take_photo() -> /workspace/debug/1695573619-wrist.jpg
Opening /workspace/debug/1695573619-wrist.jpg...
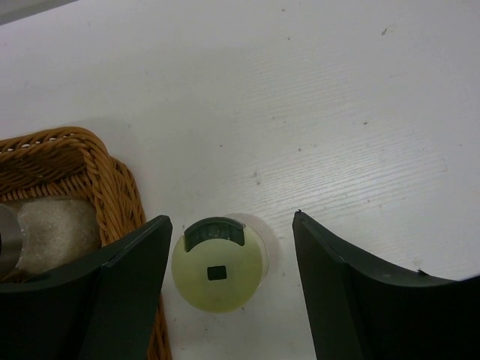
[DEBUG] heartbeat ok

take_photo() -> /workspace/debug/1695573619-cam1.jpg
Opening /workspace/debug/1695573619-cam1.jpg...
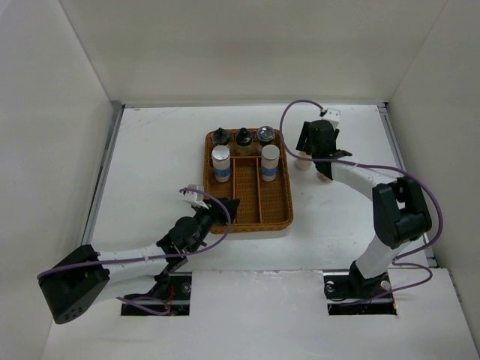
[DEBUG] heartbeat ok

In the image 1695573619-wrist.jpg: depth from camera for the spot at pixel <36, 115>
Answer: 29.9 centimeters.
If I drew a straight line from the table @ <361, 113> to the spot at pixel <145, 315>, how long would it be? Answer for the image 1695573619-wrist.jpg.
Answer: 23.2 centimeters.
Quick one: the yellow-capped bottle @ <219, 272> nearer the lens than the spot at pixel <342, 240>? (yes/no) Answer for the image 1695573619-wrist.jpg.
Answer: No.
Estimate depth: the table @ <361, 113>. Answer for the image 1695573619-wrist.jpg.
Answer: 25.6 centimeters.
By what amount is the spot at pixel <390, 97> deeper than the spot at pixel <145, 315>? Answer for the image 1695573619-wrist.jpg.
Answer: 14.7 centimeters.
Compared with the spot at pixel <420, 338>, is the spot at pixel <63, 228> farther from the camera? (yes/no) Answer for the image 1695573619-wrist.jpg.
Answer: Yes.
